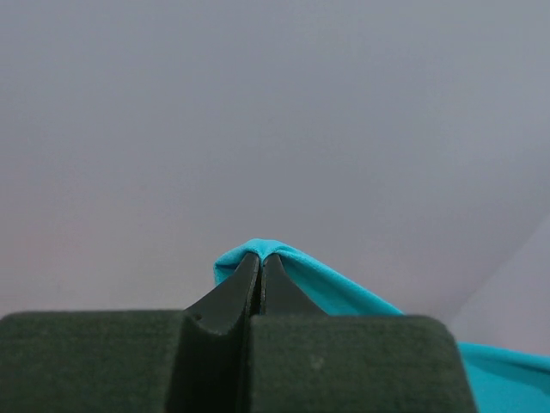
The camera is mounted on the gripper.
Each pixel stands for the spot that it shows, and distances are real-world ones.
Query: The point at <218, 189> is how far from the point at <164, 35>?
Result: 22.5 centimeters
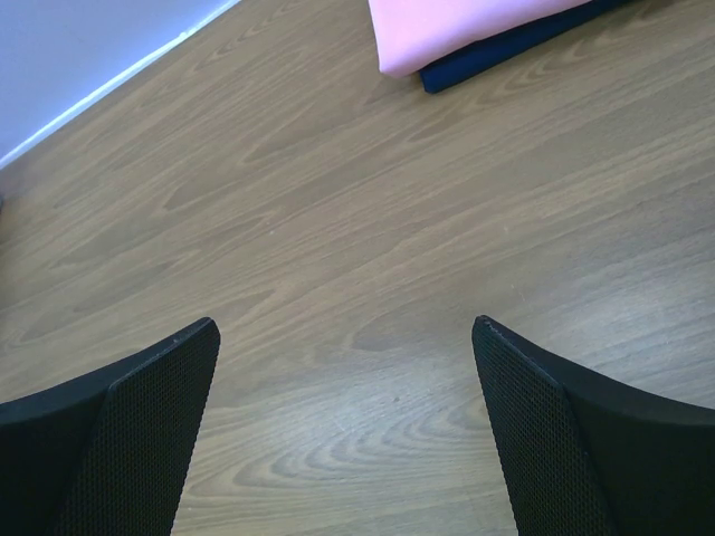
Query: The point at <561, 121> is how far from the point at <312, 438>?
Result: 28.1 centimeters
